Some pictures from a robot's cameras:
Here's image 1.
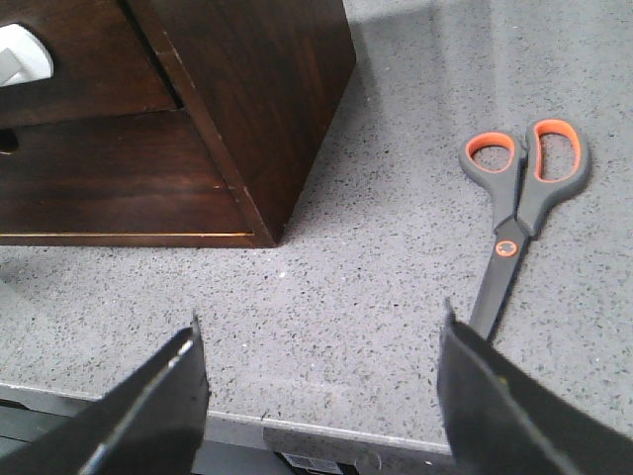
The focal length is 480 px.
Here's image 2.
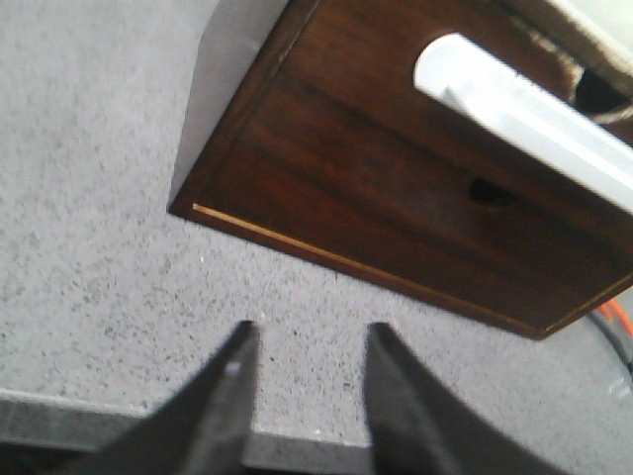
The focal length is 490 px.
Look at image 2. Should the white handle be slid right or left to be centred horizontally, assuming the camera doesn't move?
Left
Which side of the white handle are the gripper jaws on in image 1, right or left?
Right
